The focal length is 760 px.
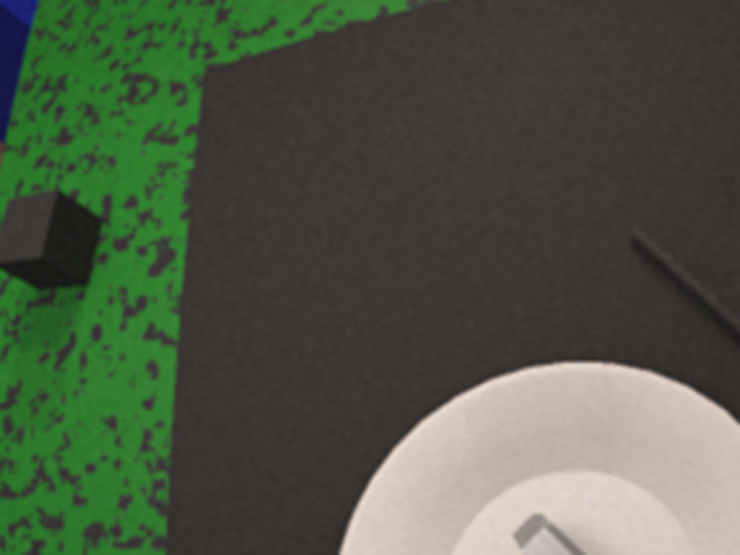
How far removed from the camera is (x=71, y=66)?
1.671ft

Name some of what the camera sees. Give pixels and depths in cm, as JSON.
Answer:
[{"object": "plate", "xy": [658, 545], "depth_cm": 25.9}, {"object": "block", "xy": [48, 239], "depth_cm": 38.8}]

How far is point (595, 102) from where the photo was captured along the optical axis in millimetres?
342

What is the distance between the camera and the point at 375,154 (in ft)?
1.236

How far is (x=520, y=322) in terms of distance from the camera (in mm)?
317

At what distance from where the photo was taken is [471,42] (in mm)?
381
